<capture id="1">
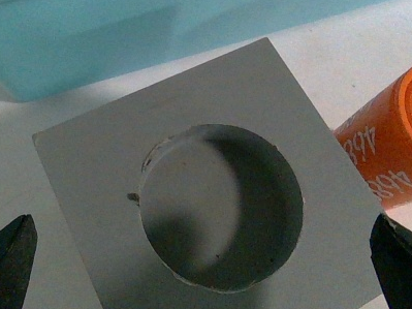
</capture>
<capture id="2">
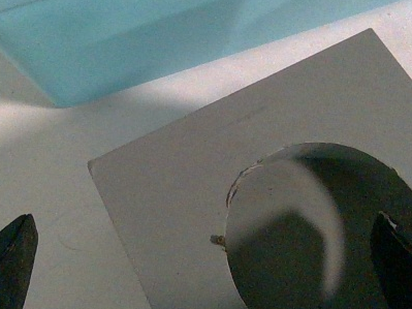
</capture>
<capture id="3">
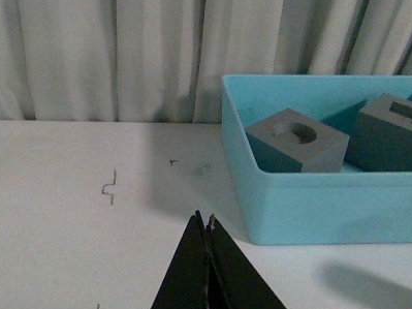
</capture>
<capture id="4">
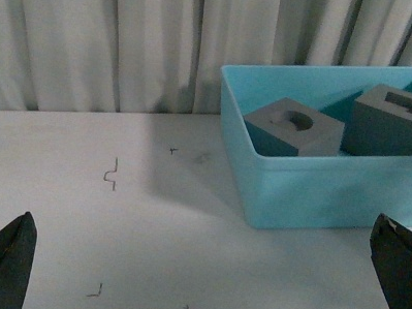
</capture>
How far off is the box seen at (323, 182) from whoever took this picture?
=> 0.441 metres.
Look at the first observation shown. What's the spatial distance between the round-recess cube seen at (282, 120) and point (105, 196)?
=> 0.062 metres.
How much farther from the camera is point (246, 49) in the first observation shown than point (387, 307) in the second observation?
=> 0.038 metres.
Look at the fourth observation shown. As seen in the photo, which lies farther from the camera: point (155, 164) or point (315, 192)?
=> Point (155, 164).
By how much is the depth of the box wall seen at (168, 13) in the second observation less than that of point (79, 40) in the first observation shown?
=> 0.026 metres.
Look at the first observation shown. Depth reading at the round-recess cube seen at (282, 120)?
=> 0.138 metres.
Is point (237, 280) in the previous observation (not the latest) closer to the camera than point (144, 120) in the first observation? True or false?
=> True.
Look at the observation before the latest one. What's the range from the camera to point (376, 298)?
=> 0.423 metres.
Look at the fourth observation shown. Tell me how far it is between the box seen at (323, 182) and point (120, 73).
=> 0.344 metres.
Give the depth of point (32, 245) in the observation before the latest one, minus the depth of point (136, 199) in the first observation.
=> 0.312 metres.
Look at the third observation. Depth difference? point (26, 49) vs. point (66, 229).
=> 0.094 metres.
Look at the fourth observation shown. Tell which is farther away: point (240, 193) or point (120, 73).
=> Point (120, 73).
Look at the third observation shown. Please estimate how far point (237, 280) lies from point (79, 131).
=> 0.582 metres.
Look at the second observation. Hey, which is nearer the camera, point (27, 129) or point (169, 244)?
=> Point (169, 244).
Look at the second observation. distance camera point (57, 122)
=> 0.188 metres.
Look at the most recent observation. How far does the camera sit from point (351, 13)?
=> 0.622 metres.
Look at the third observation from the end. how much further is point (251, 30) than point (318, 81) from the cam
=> 0.068 metres.
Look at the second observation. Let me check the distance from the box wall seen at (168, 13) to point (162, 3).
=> 0.008 metres.
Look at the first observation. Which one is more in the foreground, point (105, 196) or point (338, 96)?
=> Point (105, 196).
